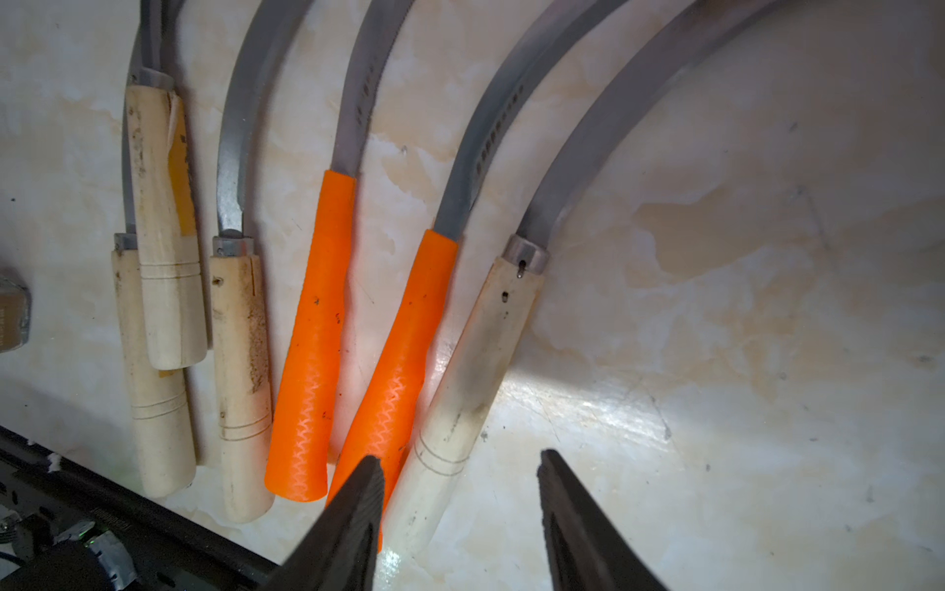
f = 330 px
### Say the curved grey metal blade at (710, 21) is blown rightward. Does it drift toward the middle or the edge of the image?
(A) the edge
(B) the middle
(A) the edge

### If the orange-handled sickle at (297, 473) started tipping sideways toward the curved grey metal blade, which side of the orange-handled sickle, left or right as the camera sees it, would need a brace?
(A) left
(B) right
(B) right

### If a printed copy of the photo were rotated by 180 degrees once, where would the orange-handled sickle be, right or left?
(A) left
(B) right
(B) right

